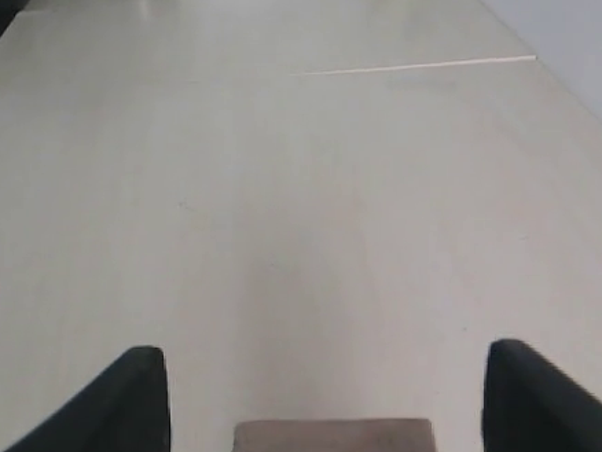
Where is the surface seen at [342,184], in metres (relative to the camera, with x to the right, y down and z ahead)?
(0.039, -0.038, 0.622)

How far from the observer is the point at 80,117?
74.4cm

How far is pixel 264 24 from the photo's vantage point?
95.1 centimetres

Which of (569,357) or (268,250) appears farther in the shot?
(268,250)

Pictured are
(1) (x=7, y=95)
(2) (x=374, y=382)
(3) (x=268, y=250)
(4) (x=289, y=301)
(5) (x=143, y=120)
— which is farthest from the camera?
(1) (x=7, y=95)

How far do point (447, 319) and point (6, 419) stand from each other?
0.295 m

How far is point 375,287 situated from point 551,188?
209 millimetres

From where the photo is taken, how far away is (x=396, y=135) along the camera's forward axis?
69.1cm

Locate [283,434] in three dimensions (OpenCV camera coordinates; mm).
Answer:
(-3, 41, 136)

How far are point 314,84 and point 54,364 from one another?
45.4 cm

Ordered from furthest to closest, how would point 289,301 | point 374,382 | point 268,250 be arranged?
point 268,250 > point 289,301 > point 374,382

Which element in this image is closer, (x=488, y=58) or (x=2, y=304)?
(x=2, y=304)

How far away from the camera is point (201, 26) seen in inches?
37.35

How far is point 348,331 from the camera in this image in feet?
1.560

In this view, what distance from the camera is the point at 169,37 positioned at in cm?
92.0

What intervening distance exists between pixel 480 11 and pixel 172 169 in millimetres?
548

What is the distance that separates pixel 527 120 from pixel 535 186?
0.408 feet

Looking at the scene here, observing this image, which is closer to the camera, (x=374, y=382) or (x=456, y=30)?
(x=374, y=382)

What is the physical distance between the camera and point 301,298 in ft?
1.656

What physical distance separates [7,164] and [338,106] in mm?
343

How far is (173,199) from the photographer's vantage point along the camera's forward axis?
0.611 m

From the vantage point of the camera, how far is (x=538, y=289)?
50.3 cm

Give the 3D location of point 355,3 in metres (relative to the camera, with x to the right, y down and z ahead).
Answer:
(0.081, -0.334, 1.005)
